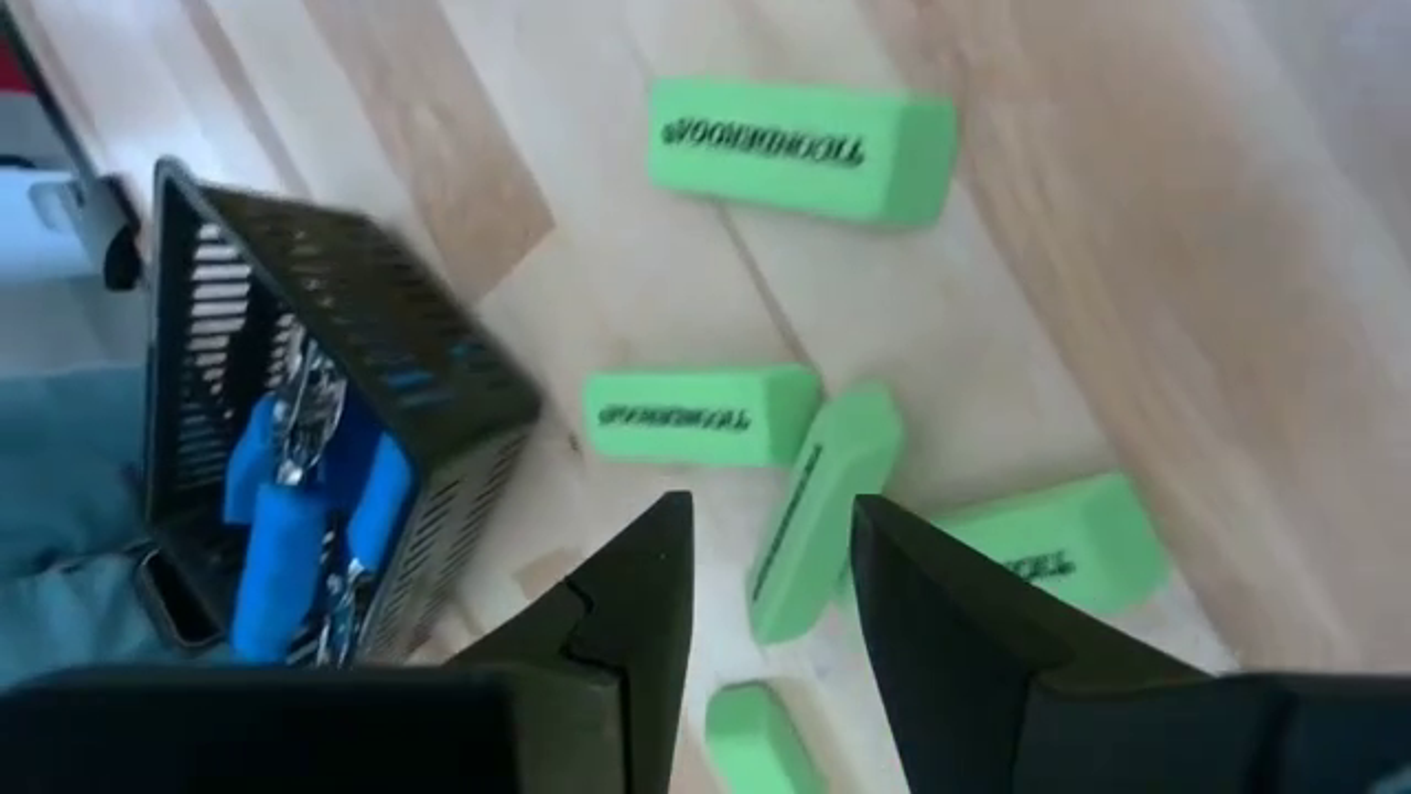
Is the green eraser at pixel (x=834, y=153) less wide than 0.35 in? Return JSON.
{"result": false}
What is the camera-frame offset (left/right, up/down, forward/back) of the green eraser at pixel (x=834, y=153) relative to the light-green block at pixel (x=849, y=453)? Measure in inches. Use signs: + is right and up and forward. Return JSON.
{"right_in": -0.2, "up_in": 2.1, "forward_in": -0.4}
